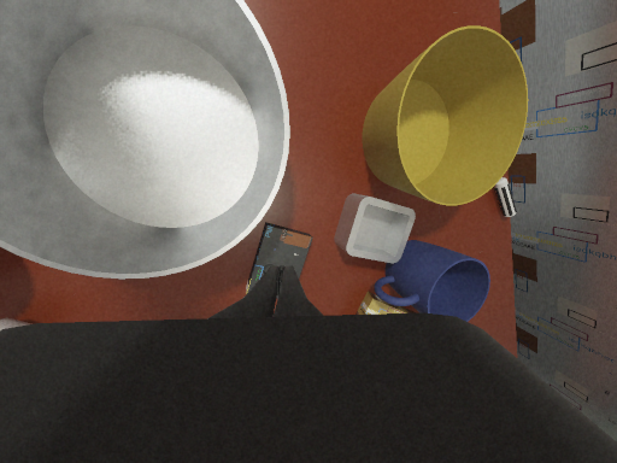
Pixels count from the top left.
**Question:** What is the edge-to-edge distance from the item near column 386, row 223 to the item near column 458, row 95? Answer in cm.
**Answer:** 1.6 centimeters

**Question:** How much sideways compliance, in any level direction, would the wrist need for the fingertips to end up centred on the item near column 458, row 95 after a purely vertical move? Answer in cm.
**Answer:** 21.7 centimeters

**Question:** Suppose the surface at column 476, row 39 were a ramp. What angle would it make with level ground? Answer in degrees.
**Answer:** 83°

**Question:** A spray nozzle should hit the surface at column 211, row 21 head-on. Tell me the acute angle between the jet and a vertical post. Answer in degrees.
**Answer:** 82°

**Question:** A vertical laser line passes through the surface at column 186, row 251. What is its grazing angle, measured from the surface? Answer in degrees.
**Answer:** 4°

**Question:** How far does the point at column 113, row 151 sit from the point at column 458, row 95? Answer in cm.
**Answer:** 38.2 centimeters

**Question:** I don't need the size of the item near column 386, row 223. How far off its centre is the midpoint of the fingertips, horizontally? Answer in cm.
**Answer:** 14.5 centimeters

